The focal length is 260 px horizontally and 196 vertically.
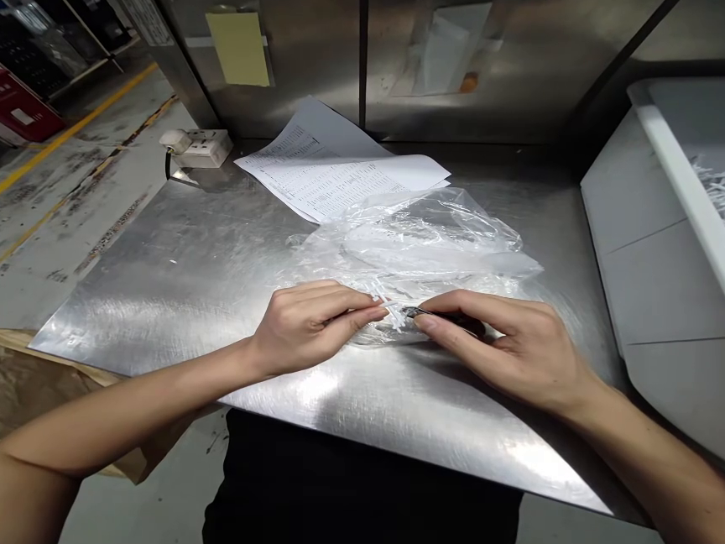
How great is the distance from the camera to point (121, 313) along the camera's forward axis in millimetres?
282

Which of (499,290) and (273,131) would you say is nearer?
(499,290)

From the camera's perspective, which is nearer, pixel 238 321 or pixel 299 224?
pixel 238 321

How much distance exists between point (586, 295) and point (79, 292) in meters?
0.621

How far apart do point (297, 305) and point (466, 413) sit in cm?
20.4

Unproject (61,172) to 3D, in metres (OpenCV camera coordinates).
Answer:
(-2.151, -0.943, 1.430)

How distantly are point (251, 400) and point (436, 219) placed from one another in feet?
1.125

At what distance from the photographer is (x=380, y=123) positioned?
41.7 cm

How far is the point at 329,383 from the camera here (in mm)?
264

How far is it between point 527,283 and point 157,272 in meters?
0.462

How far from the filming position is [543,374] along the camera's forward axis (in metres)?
0.198

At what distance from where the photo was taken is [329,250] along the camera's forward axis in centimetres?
33.5

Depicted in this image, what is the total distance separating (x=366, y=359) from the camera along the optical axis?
0.278 meters

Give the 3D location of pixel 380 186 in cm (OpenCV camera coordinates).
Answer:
(2.3, -16.9, 39.7)

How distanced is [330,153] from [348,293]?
36.7 centimetres

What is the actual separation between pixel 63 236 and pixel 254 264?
6.423 feet

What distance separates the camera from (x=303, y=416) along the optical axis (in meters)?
0.249

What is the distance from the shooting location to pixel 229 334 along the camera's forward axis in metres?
0.280

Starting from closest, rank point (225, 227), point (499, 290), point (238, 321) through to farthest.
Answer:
point (238, 321) → point (499, 290) → point (225, 227)

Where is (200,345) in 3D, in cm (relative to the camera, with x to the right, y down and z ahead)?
(-18.6, 11.4, 27.3)

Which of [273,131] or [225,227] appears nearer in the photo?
[225,227]

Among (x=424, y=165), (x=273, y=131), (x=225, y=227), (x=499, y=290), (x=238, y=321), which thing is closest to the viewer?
(x=238, y=321)

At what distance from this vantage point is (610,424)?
0.207 meters
